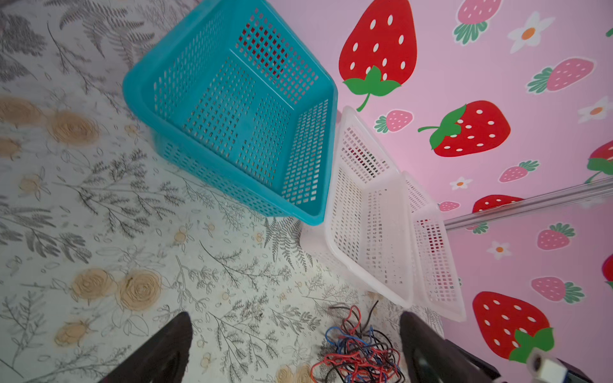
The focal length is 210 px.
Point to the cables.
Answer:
(361, 354)

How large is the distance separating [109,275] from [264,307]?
0.190 m

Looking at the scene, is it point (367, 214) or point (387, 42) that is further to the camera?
point (367, 214)

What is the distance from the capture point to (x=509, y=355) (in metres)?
0.612

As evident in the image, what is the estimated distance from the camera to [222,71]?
403 mm

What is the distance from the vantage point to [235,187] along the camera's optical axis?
292mm

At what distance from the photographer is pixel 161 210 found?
0.269m

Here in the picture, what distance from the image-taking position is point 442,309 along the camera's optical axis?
48.4 centimetres

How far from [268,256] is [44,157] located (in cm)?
27.8

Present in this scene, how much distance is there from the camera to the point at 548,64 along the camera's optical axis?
0.442 meters

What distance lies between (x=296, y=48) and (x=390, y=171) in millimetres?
370

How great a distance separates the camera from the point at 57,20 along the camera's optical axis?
0.841ft

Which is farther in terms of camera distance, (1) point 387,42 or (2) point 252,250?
(1) point 387,42

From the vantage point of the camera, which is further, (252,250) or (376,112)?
(376,112)

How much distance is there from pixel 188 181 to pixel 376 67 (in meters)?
0.468

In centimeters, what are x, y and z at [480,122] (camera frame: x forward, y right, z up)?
(55.4, 47.2, 19.2)

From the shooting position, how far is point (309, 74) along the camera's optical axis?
1.526ft

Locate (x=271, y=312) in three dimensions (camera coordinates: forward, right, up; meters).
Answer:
(0.324, -0.039, -0.157)
